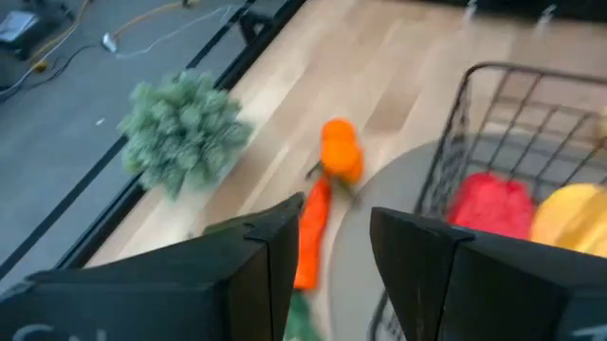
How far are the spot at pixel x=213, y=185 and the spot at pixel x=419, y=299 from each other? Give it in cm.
~38.6 centimeters
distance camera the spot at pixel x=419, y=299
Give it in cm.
That's 7.6 centimeters.
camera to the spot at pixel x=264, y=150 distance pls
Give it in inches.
About 17.7 inches from the camera.
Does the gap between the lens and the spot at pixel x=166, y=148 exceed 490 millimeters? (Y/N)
N
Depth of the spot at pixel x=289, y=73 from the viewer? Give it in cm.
Roughly 53.1 centimeters from the viewpoint.
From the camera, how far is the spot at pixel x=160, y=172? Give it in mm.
The camera is 331 millimeters from the spot at pixel x=160, y=172.
